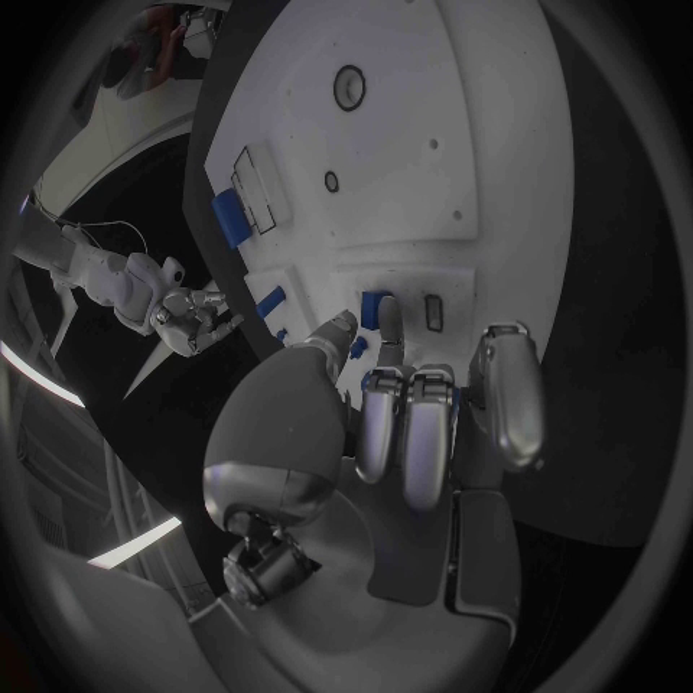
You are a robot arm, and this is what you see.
Is the distance from the camera to the point at column 283, row 228 greater than the distance to the point at column 249, row 236?
no
I want to know how far the point at column 273, row 199 is from the point at column 273, row 191.
They're about 0.007 m apart.
Which is the far one, the point at column 439, row 181 or the point at column 273, row 199?
The point at column 273, row 199 is farther.
How distant is the point at column 439, row 181 from the point at column 283, row 228?
Looks like 0.163 m.
Of the point at column 273, row 191 and the point at column 208, row 171, which one is farther from the camera?
I'd go with the point at column 208, row 171.
the depth at the point at column 370, row 253?
It's about 0.142 m away.
